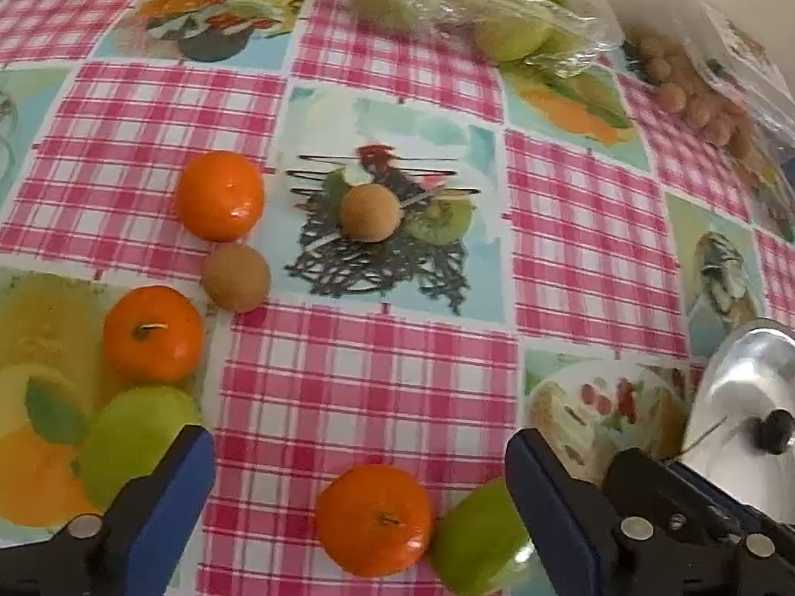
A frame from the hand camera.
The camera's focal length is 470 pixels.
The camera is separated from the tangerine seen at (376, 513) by 136 millimetres.
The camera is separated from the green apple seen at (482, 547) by 139 millimetres.
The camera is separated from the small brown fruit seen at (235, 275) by 168 millimetres.
